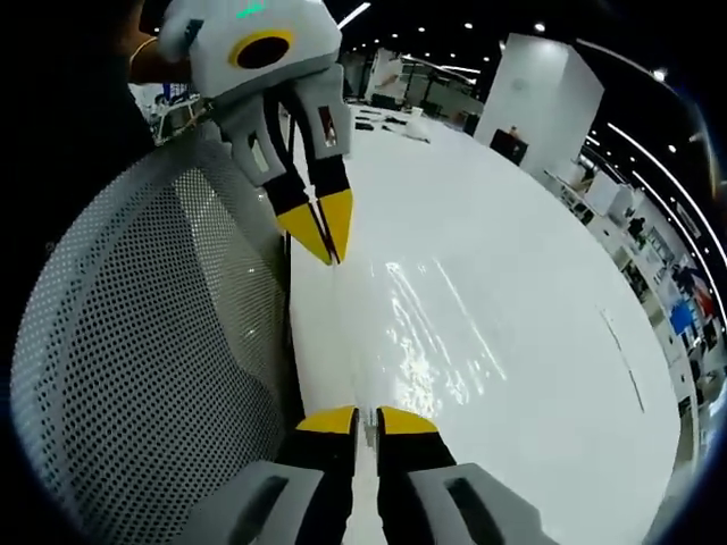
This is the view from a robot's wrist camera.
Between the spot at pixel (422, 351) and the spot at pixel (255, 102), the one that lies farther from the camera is the spot at pixel (422, 351).
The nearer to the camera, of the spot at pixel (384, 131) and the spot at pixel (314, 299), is the spot at pixel (314, 299).
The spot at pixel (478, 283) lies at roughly 0.287 m from the camera.
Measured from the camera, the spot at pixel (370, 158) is 0.499 m away.
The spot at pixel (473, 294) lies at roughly 0.271 m from the camera.
